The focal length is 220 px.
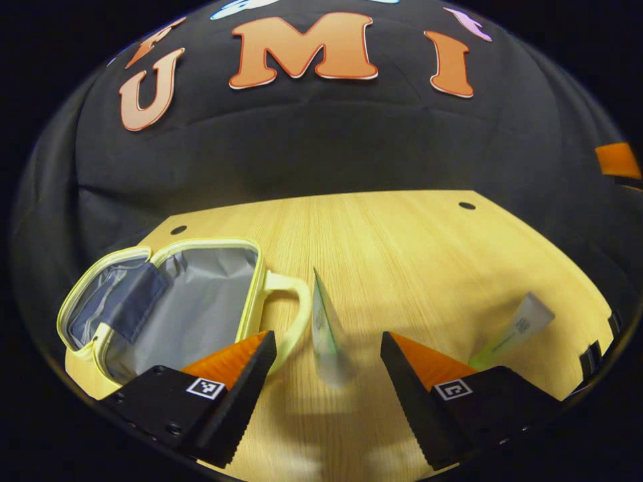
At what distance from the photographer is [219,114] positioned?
42.8 cm

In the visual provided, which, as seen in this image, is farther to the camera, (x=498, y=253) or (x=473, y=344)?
(x=498, y=253)

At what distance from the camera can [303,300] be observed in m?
0.216

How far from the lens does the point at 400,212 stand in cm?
52.3

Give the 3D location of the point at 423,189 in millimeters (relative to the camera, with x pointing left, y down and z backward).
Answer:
(-339, -198, -638)

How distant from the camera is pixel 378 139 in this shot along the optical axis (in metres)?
0.526

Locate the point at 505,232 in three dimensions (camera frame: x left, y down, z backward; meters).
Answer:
(-0.470, -0.027, -0.400)

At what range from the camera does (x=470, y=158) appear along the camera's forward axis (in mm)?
552

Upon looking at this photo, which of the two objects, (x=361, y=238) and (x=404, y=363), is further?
(x=361, y=238)

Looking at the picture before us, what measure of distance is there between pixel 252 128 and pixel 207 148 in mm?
152

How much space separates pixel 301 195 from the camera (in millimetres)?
653

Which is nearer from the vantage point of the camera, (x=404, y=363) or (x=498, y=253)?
(x=404, y=363)

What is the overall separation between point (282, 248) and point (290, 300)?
0.158 meters

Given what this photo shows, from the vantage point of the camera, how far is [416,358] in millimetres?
94

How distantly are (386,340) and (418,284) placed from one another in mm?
200

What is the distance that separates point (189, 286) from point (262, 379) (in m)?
0.307

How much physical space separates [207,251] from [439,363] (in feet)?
1.239

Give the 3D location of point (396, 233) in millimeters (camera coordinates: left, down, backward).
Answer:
(-159, -19, -436)

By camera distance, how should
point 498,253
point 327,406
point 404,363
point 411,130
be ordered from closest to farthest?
point 404,363, point 327,406, point 498,253, point 411,130

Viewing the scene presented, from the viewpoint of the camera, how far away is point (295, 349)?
0.224 meters

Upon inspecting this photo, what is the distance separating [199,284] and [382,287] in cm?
31.1

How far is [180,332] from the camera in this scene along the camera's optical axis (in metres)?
0.236

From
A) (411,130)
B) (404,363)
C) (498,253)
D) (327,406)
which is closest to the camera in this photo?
(404,363)
